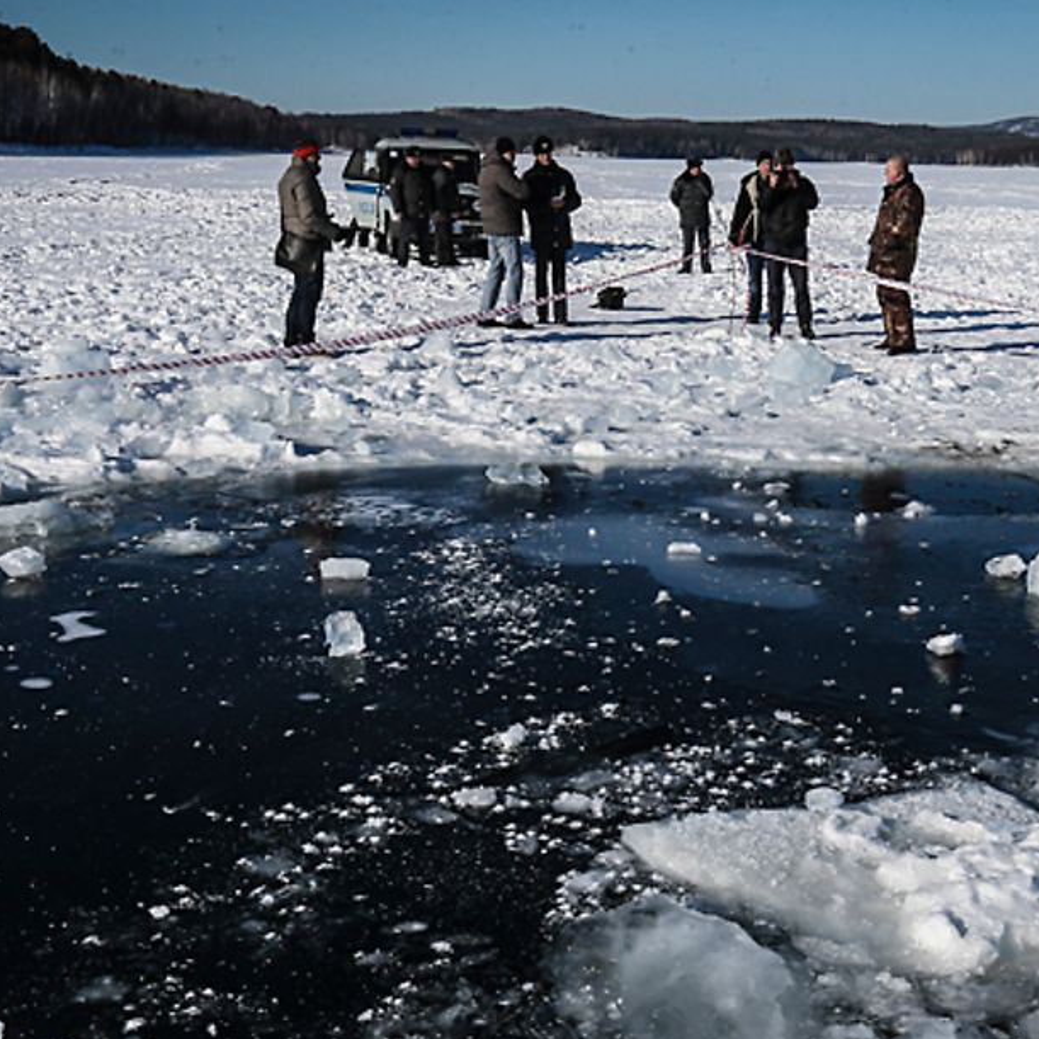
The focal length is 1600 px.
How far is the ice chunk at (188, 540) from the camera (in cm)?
672.7
